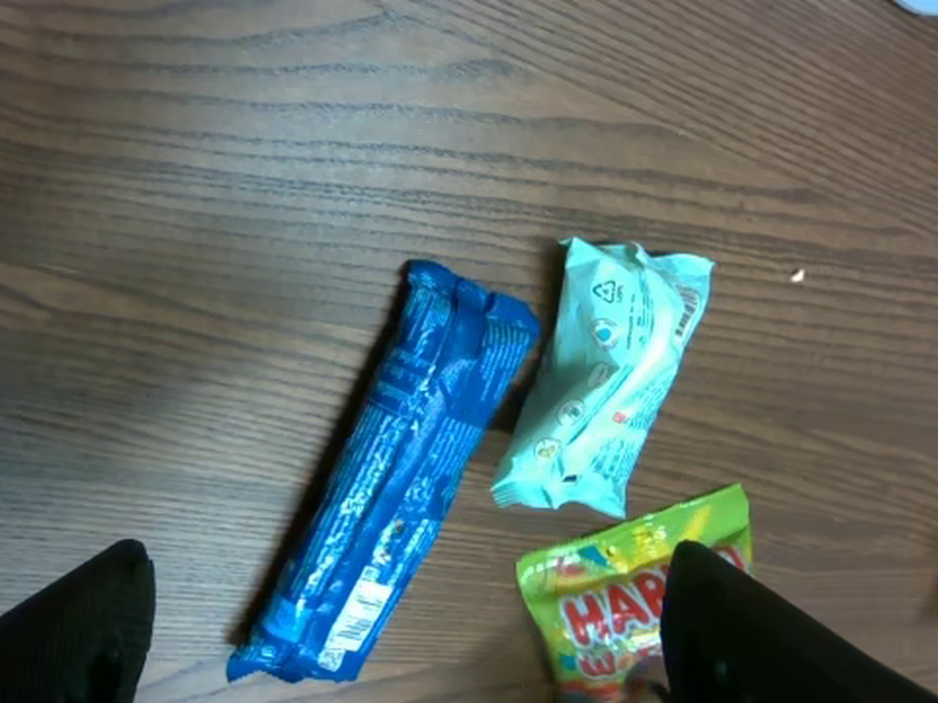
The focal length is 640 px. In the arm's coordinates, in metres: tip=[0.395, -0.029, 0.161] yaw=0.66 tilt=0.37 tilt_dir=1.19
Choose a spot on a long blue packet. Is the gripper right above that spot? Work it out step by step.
Long blue packet: at (456, 354)
Spot straight below the gripper: (263, 325)
Error right in the image ≈ 0.072 m
Error up in the image ≈ -0.010 m
Image right, in the arm's axes = (cos(yaw), sin(yaw)) = (cos(0.66), sin(0.66)) = (0.790, 0.613)
Image up, in the arm's axes = (-sin(yaw), cos(yaw)) = (-0.613, 0.790)
Move = error right · image right + error up · image up = 0.072 · (0.790, 0.613) + (-0.010) · (-0.613, 0.790) = (0.063, 0.036) m
New position = tip + move = (0.395, -0.029) + (0.063, 0.036) = (0.458, 0.007) m
Distance to move = √(0.063² + 0.036²) = 0.073 m
Lined up (within 0.02 m)? 0.073 ≥ 0.02, so no
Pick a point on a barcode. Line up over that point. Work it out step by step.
Barcode: at (690, 293)
Spot straight below the gripper: (263, 325)
Error right in the image ≈ 0.183 m
Error up in the image ≈ 0.010 m
Image right, in the arm's axes = (cos(yaw), sin(yaw)) = (cos(0.66), sin(0.66)) = (0.790, 0.613)
Image up, in the arm's axes = (-sin(yaw), cos(yaw)) = (-0.613, 0.790)
Move = error right · image right + error up · image up = 0.183 · (0.790, 0.613) + 0.010 · (-0.613, 0.790) = (0.138, 0.120) m
New position = tip + move = (0.395, -0.029) + (0.138, 0.120) = (0.533, 0.091) m
Distance to move = √(0.138² + 0.120²) = 0.183 m
Lined up already (within 0.02 m)? 0.183 ≥ 0.02, so no
